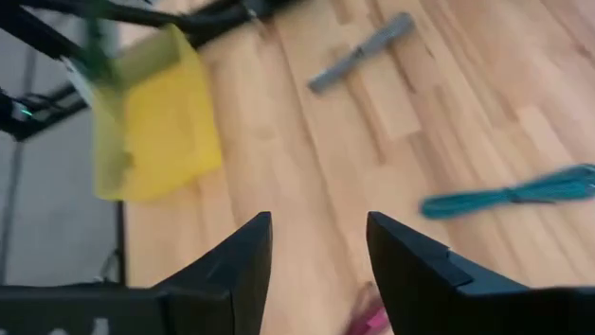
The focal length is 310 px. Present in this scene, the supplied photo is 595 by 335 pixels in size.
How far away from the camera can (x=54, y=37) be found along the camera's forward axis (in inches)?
18.95

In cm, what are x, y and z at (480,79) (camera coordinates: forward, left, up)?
(37.8, -22.5, 10.9)

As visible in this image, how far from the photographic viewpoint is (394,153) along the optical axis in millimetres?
384

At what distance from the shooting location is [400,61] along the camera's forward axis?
0.421 m

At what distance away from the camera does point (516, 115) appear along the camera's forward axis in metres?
0.351

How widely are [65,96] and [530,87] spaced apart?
0.806 metres

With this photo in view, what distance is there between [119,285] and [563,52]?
26.24 inches

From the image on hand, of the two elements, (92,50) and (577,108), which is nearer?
(577,108)

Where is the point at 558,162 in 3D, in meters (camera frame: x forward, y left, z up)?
(0.325, -0.276, 0.005)

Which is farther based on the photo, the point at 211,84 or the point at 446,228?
the point at 211,84

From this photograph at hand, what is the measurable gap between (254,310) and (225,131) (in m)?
0.431

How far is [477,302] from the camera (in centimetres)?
5.3

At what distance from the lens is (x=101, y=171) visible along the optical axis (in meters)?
0.466

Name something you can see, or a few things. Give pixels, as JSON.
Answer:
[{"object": "grey cable", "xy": [361, 52]}]

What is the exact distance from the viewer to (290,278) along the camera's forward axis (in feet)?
1.246

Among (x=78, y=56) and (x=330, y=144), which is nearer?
(x=330, y=144)

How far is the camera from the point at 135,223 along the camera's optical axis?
19.22 inches

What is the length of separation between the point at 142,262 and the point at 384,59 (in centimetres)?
46.5
